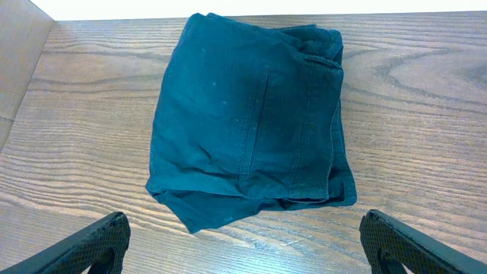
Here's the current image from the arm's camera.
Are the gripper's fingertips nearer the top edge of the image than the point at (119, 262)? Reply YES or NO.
YES
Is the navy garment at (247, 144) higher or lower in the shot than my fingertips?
higher
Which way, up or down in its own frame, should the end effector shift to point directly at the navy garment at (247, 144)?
down
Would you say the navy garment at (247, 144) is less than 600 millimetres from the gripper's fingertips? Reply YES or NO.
YES
